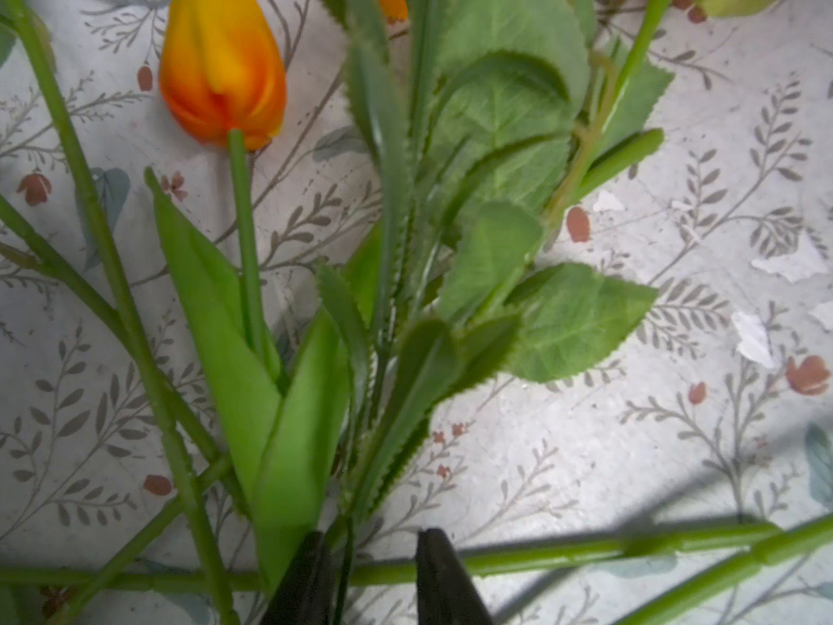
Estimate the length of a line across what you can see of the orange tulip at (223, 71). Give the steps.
Actual span ≈ 3.4 cm
Opposite edges: (159, 71), (284, 71)
Apparent span = 284 - 159 = 125 px
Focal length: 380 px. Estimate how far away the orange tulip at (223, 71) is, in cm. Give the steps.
Depth = focal length · actual span / apparent span = 380 · 3.4 / 125 = 10.3 cm
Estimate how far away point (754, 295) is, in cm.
11.6
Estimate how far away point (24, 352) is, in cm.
12.9
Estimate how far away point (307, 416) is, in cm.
10.4
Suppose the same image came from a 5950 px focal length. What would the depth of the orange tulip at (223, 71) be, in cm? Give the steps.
Depth = focal length · actual span / apparent span = 5950 · 3.4 / 125 = 161.8 cm
